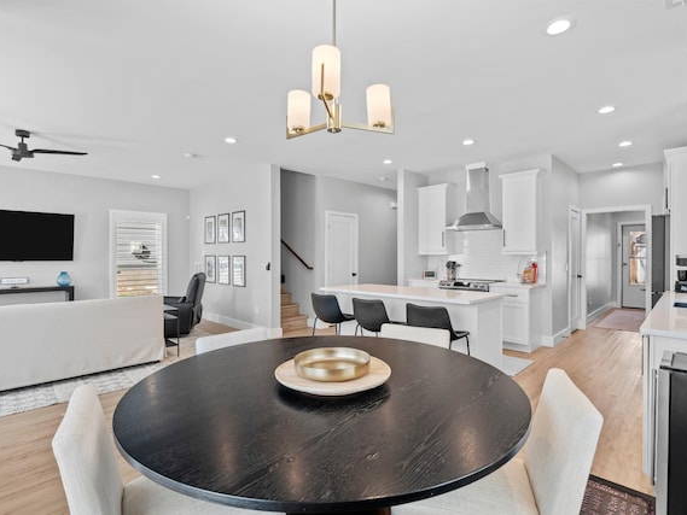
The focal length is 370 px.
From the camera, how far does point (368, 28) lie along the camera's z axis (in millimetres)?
2209

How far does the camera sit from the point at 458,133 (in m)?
4.16

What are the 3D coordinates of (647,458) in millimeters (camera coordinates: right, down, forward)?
(1718, 1138, 2079)

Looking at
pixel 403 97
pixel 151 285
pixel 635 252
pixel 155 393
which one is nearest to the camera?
pixel 155 393

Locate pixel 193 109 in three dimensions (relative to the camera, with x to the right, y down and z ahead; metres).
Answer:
(-1.40, -1.39, 3.46)

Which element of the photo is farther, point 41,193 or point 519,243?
point 41,193

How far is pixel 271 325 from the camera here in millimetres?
5572

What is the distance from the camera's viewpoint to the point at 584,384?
11.8 ft

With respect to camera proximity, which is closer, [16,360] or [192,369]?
[192,369]

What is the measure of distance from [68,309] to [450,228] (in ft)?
15.5

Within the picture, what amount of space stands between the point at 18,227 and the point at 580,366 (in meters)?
8.17

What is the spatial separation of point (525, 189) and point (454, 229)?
1071 millimetres

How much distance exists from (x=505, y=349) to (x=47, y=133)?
6.17 metres

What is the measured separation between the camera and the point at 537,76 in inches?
111

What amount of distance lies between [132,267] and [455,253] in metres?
5.90

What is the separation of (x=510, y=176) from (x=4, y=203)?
768 cm

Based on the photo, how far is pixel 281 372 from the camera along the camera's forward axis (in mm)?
1369

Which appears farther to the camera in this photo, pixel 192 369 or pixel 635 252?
pixel 635 252

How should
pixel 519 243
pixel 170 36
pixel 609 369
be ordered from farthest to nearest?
pixel 519 243 > pixel 609 369 > pixel 170 36

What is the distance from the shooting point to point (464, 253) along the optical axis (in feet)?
19.5

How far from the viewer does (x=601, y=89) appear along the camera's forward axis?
119 inches

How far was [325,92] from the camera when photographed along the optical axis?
162 centimetres

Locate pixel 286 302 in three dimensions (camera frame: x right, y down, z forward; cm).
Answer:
(-101, 79, 656)
